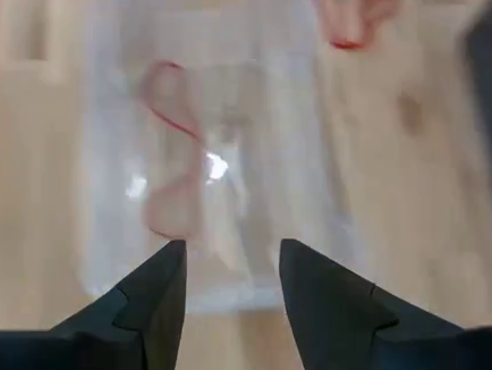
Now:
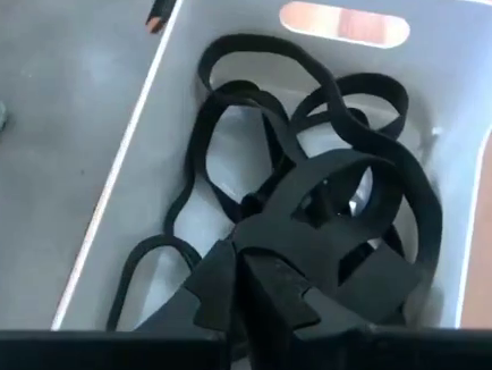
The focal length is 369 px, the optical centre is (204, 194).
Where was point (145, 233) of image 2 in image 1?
out of view
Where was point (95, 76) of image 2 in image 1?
out of view
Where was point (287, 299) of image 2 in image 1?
on the gripper
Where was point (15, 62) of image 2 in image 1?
out of view
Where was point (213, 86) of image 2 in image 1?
out of view
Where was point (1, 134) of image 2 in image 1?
out of view
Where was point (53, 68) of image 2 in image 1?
out of view
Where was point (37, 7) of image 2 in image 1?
out of view
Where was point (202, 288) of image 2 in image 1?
on the gripper
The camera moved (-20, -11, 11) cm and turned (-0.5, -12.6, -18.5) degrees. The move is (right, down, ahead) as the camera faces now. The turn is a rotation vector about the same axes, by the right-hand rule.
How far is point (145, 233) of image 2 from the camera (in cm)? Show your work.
In image 1: out of view, so can't triangulate
Depth by eye: about 17.7 cm
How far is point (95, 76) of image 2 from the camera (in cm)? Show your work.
In image 1: out of view, so can't triangulate
Depth by eye: about 126.5 cm
